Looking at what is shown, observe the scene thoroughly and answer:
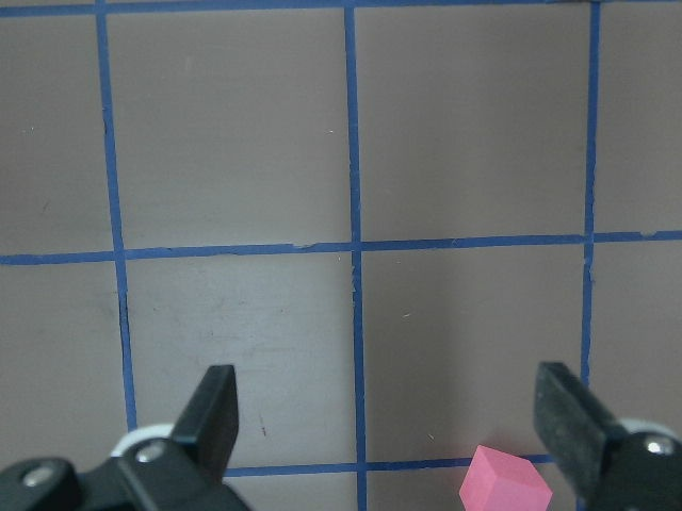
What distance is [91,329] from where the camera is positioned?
504mm

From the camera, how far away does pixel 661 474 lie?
8.9 centimetres

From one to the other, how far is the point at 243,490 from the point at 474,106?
1.519 feet

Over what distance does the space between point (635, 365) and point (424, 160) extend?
31.2 centimetres

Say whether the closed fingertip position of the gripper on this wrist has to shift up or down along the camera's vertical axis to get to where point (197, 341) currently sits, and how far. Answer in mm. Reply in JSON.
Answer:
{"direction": "down", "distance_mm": 50}

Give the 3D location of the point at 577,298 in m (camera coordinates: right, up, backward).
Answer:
(0.235, -0.046, -0.515)

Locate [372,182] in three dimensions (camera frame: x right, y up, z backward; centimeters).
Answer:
(2.3, 7.1, -49.6)

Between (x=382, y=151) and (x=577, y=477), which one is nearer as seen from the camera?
(x=577, y=477)

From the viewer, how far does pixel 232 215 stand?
1.628 feet

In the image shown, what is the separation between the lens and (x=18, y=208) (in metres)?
0.489

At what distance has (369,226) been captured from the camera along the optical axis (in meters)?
0.501

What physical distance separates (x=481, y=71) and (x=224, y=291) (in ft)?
1.100

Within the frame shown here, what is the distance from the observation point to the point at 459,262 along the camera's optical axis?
508 mm

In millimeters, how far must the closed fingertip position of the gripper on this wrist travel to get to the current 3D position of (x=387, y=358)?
365

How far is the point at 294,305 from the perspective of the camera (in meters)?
0.508

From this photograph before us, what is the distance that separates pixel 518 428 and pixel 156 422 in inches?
14.99

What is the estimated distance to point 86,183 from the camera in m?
0.488

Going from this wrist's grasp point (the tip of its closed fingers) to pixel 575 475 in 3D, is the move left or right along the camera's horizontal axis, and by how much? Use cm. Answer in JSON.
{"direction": "right", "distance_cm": 4.2}

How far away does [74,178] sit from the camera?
0.487 metres

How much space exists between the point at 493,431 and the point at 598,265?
0.205m

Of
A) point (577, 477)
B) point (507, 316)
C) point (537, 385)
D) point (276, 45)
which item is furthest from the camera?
point (507, 316)

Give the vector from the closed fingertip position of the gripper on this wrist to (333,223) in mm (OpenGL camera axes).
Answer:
(-28, 70, -341)

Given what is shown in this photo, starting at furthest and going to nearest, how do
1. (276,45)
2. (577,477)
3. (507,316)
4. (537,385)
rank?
(507,316) → (276,45) → (537,385) → (577,477)

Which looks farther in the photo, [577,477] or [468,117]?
[468,117]

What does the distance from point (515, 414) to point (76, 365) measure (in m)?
0.459

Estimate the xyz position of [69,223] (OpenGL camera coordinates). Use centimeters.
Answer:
(-27.7, 3.1, -49.2)

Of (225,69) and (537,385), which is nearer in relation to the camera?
(537,385)
